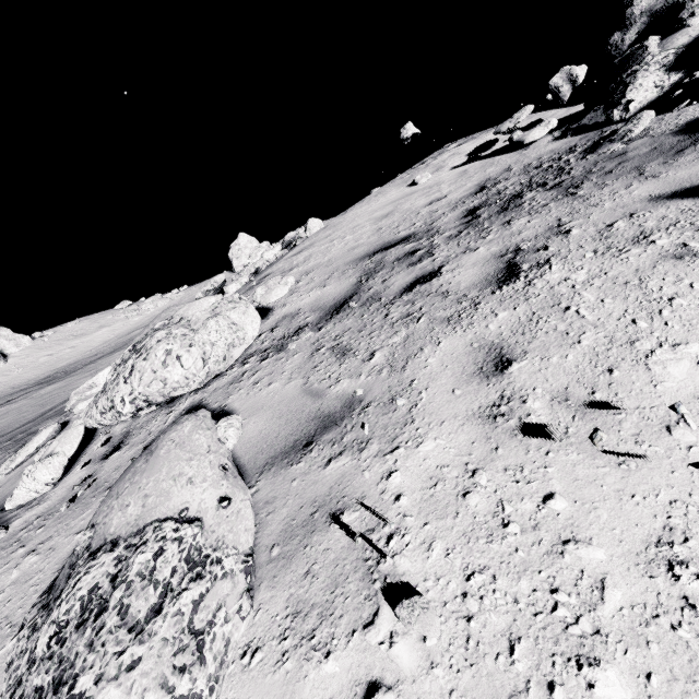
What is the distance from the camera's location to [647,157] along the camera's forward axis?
4.35m

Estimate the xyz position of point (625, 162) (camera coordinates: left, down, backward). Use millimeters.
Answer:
(-3582, -2433, -4539)

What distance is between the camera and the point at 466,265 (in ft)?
12.6

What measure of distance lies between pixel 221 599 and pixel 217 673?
9.3 inches

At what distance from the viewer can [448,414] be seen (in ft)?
6.65

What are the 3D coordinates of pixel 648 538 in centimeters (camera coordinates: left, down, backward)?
(-105, 67, -123)

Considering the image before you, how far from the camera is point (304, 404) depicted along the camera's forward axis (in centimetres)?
289

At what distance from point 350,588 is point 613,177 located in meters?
5.30

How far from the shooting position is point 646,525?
126cm

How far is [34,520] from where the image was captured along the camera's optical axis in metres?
3.37

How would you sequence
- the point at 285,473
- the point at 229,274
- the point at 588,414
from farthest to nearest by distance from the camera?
the point at 229,274 > the point at 285,473 > the point at 588,414

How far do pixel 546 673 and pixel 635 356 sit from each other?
1.57 meters

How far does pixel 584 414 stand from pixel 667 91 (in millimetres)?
7504

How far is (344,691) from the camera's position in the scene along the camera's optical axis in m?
1.14

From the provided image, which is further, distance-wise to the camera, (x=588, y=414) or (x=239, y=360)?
(x=239, y=360)

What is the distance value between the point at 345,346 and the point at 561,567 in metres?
2.52

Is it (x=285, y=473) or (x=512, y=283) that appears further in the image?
(x=512, y=283)

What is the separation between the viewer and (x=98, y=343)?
29.2 metres

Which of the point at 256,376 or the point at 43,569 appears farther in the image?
the point at 256,376

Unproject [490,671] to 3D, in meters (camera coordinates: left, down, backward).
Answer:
(-0.43, 0.98, -1.06)

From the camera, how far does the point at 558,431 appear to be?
1706 mm

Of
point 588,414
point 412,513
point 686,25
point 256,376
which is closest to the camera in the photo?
point 412,513

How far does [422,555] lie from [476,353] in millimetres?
1410
